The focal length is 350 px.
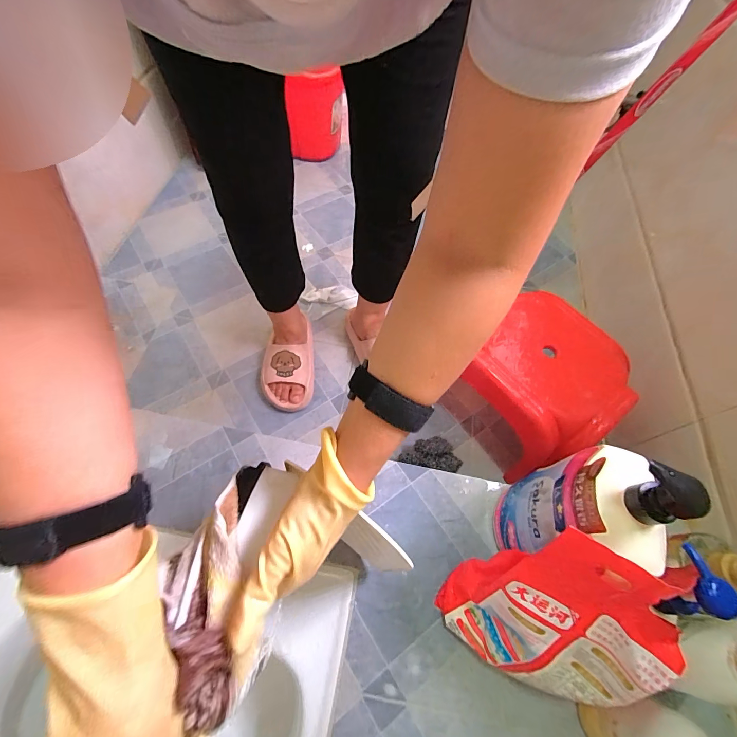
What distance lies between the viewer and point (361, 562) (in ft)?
1.69

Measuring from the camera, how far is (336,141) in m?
1.22

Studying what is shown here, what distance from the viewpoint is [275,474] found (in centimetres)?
35.7

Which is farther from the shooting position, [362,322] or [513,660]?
[362,322]

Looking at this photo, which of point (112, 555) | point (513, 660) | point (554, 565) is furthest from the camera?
point (513, 660)

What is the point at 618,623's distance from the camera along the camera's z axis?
331mm

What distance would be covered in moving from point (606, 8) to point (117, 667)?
385mm

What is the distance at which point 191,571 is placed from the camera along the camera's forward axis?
0.28 meters

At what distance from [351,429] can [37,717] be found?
69.4 cm

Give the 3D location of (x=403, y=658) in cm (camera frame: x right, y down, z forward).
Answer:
(4.7, 38.7, 46.5)

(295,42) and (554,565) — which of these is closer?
(295,42)

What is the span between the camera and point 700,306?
0.61m

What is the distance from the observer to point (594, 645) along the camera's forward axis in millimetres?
347

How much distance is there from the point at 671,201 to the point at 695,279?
0.21 metres

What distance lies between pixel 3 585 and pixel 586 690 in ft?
2.47

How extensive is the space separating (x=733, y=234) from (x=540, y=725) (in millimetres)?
797

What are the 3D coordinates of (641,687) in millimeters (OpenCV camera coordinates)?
(256, 299, 325)

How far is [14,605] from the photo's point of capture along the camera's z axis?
0.49 m

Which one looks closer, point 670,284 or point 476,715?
point 476,715

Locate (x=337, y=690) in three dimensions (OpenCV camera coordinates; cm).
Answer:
(-3.9, 41.5, 44.8)

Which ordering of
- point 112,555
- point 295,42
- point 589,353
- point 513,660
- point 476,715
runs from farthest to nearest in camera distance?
point 589,353 → point 476,715 → point 513,660 → point 112,555 → point 295,42

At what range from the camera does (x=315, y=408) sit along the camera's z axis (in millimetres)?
798
